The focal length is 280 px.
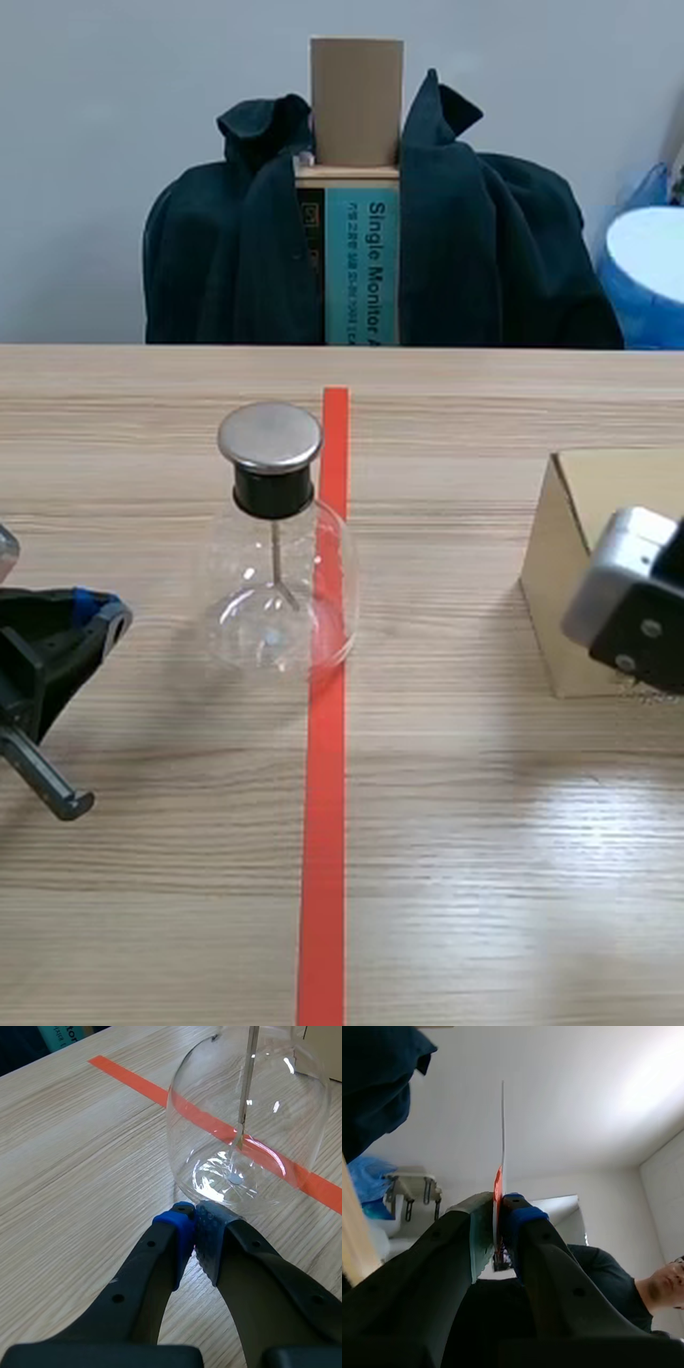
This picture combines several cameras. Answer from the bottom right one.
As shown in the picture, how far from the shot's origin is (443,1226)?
0.093m

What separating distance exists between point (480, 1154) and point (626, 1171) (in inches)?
56.17

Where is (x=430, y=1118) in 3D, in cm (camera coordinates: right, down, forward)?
(-43.9, -41.7, 150.4)

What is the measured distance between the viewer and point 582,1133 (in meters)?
1.840

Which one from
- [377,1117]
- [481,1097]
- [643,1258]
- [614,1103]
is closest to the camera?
[377,1117]

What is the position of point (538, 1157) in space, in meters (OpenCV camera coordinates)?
(0.195, -0.297, 2.131)

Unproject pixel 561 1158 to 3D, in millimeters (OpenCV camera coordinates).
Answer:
(387, -302, 2194)

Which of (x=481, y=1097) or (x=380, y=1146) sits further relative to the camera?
(x=380, y=1146)

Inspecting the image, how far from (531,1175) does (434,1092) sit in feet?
4.353

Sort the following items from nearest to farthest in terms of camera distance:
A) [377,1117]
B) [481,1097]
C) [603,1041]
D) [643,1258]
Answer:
[377,1117] → [603,1041] → [481,1097] → [643,1258]

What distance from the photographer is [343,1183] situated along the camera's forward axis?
44.2cm

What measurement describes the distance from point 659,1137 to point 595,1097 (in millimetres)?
836

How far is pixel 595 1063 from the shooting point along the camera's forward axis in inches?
48.15

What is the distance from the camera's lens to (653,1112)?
1663 millimetres

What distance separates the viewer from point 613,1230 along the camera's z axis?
2.453 m

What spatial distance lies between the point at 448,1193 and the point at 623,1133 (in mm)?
1537

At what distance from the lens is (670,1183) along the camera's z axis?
213.0cm

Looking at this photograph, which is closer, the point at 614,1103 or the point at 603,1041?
the point at 603,1041

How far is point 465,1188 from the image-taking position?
8.370 feet

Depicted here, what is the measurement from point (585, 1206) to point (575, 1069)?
1470 millimetres

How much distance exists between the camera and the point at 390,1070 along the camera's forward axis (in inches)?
18.76

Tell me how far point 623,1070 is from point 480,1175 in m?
1.395
